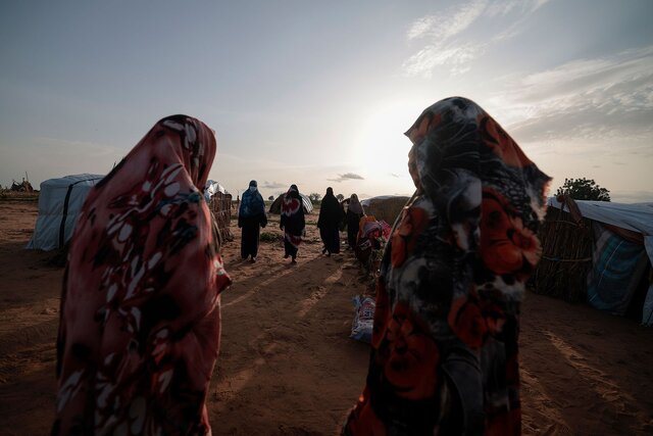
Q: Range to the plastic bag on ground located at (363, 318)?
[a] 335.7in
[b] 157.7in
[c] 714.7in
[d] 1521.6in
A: b
